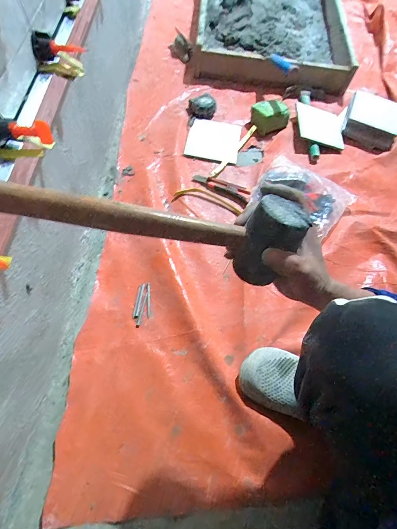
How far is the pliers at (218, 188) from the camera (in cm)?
80.6
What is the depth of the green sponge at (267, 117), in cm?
90.9
